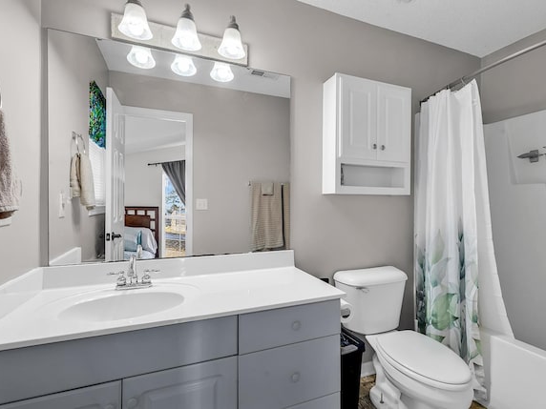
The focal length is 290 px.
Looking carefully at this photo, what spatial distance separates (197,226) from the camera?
1.58 meters

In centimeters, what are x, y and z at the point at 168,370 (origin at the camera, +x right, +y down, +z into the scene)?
(-36, 58, 100)

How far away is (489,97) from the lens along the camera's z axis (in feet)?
7.59

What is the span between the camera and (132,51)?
144 centimetres

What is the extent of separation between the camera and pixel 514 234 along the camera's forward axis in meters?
2.03

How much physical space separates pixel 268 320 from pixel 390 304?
100 centimetres

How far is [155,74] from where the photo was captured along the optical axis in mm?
1492

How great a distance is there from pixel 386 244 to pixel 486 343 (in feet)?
2.62

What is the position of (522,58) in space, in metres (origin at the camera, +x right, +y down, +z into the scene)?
(1.89, -1.10, 2.11)

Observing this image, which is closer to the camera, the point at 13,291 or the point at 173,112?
the point at 13,291

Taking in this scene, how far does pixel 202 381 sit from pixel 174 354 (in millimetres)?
154

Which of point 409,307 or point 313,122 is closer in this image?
point 313,122

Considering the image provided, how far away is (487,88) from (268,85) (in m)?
1.93

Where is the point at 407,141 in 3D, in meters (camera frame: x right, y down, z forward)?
(0.88, -0.41, 1.86)

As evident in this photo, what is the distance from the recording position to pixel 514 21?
1918 mm

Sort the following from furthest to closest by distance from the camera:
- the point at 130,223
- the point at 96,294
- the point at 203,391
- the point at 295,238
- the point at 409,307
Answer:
the point at 409,307 > the point at 295,238 > the point at 130,223 > the point at 96,294 > the point at 203,391

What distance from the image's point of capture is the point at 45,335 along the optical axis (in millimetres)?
878

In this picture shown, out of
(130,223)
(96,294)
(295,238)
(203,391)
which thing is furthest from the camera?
(295,238)

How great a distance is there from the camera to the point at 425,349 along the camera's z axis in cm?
152

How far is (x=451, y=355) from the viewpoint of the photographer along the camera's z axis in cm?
147

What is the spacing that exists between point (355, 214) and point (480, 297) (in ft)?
2.97

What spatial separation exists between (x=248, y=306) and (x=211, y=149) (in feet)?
2.94

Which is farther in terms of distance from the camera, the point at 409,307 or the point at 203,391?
the point at 409,307
